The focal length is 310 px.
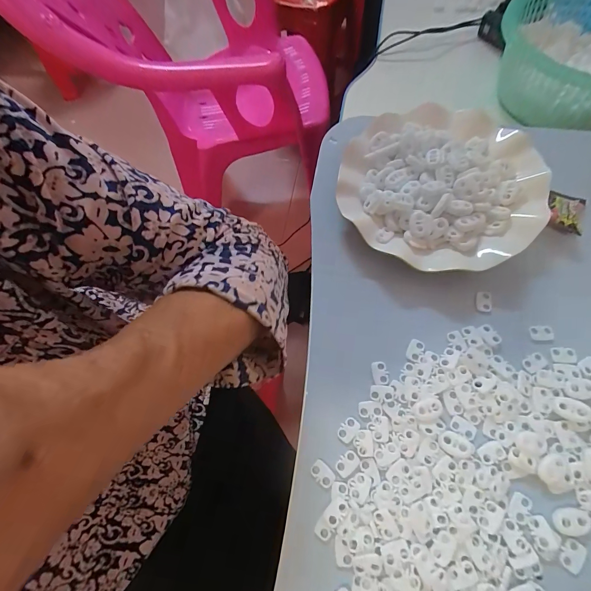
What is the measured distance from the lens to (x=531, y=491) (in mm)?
215

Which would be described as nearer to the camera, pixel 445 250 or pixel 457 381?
pixel 457 381

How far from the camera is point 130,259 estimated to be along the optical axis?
185 mm

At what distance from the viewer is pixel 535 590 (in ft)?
0.64

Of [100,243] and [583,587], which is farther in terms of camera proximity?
[583,587]

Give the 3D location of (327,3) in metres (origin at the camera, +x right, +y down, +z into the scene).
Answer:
(0.137, -1.234, 1.316)

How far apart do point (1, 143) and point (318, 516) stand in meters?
0.28

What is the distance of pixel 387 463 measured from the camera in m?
0.23

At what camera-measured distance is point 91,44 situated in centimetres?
52.3

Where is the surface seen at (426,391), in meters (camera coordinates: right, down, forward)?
(0.101, 0.074, 0.240)

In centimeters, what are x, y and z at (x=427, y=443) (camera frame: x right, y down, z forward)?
(9.7, 10.9, 22.9)

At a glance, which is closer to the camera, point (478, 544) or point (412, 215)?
point (478, 544)

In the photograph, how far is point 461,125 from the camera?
0.31 metres

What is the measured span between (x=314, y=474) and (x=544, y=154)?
1.137 ft

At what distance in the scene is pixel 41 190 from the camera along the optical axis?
0.15m

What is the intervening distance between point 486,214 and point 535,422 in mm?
175

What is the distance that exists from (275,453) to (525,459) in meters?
0.29

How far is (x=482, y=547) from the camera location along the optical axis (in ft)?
0.67

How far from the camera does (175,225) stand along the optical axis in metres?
0.20

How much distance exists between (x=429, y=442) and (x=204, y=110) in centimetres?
104.7

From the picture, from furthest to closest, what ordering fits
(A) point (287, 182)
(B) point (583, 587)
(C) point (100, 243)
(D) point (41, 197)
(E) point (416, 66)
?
(A) point (287, 182) → (E) point (416, 66) → (B) point (583, 587) → (C) point (100, 243) → (D) point (41, 197)

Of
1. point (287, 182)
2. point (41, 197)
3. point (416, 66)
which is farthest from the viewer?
point (287, 182)

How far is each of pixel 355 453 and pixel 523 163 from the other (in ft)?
0.99
